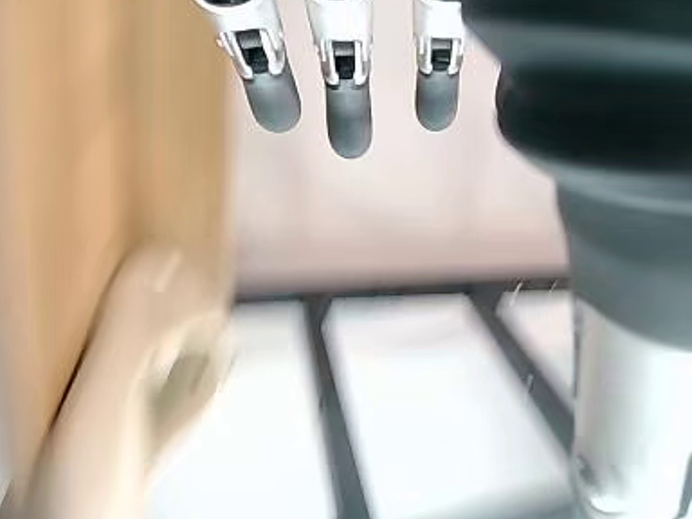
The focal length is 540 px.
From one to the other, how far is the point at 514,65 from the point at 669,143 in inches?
0.67

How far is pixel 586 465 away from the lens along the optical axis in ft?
0.32

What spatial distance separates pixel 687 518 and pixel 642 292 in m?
0.06

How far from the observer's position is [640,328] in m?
0.07

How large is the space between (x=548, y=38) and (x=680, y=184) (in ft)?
0.06

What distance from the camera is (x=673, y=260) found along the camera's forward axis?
0.193 ft

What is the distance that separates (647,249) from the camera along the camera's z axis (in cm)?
5.9

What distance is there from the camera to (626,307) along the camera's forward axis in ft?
0.22

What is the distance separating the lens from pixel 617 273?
6.4 centimetres

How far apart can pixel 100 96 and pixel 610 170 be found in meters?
0.23

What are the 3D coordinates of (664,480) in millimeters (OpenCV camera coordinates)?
(56, 38, 93)

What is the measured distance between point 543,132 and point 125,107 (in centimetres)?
24.2

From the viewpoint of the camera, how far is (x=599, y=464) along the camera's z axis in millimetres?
95

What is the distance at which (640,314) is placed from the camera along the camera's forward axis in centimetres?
6.7

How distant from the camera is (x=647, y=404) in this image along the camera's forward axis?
7.9 centimetres

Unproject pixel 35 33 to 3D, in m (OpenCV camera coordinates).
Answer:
(-0.105, -0.077, 0.187)

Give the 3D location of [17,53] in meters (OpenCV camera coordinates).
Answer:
(-0.105, -0.067, 0.178)
